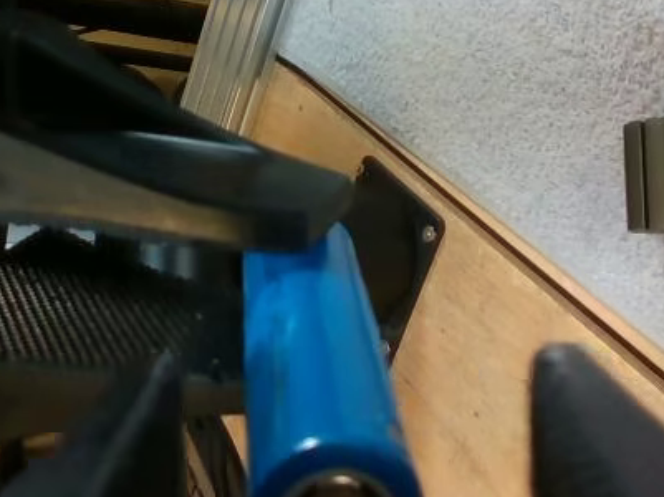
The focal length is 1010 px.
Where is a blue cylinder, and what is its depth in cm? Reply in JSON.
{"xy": [320, 403], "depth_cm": 10.9}
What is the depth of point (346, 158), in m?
0.596
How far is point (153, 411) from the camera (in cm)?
9.9
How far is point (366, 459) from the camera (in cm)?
10.3
